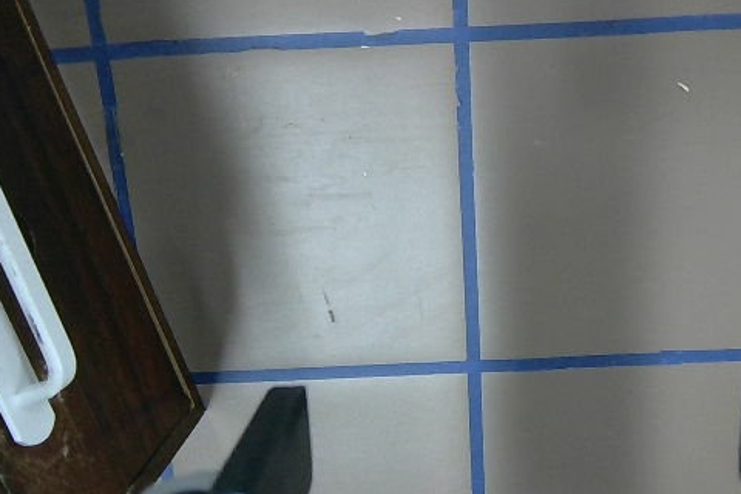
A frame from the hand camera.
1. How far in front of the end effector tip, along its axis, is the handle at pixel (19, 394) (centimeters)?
16.9
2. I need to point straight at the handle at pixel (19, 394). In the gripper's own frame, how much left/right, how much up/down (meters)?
0.234 left / 0.082 down
